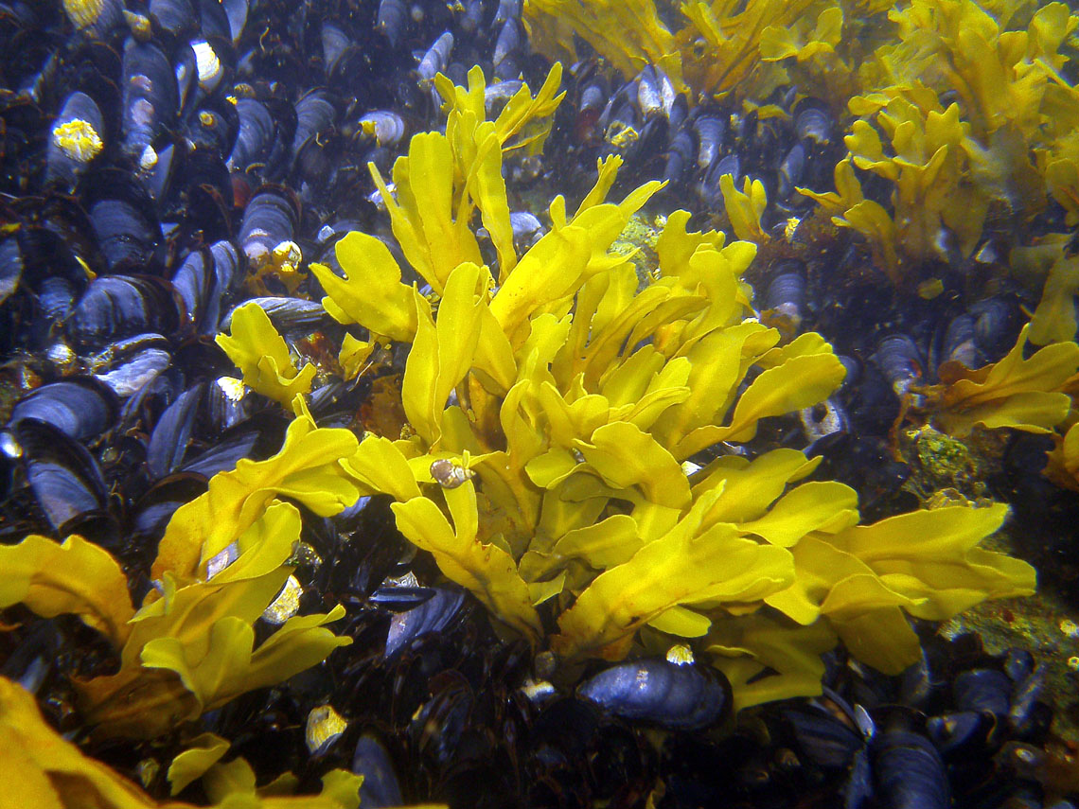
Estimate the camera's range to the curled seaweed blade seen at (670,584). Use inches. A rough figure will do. 7 inches
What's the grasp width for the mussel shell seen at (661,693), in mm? 22 millimeters
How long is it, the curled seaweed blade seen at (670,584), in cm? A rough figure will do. 8 centimeters
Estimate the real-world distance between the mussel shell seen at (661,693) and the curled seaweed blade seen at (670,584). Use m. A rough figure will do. 0.04 meters
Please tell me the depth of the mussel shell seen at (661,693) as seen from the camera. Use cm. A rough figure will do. 20 centimeters
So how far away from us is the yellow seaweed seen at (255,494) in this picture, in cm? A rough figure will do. 19 centimeters
